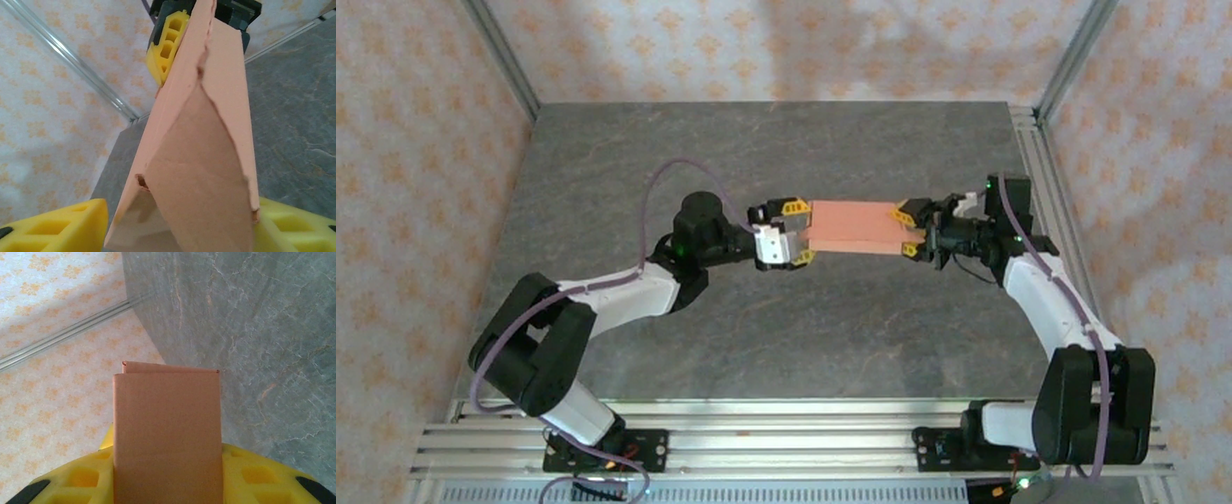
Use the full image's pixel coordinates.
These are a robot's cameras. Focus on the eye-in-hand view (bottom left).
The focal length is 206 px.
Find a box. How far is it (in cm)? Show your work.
Pixel: (166, 420)
Opposite edges: (114, 432), (220, 432)
Size in the image = 220 - 114 = 106 px
True size ≈ 3.9 cm
Depth = focal length × true size / size in the image = 206 × 3.9 / 106 = 7.6 cm
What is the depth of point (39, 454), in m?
0.778
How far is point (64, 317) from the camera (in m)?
0.773
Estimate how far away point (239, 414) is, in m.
0.473
